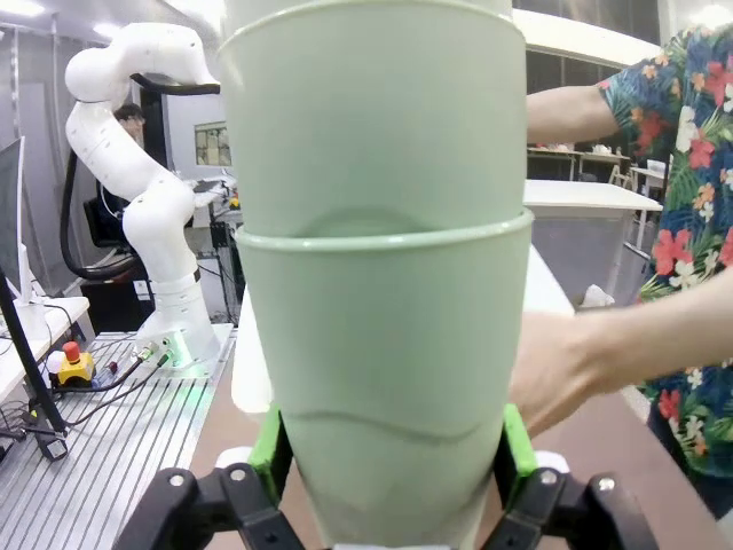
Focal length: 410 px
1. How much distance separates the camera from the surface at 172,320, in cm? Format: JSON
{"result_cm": 83.2}
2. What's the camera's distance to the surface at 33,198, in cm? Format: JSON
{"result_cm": 263.8}
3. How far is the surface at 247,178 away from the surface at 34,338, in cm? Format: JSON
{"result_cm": 103.8}
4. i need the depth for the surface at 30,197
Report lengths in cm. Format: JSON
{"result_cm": 258.2}
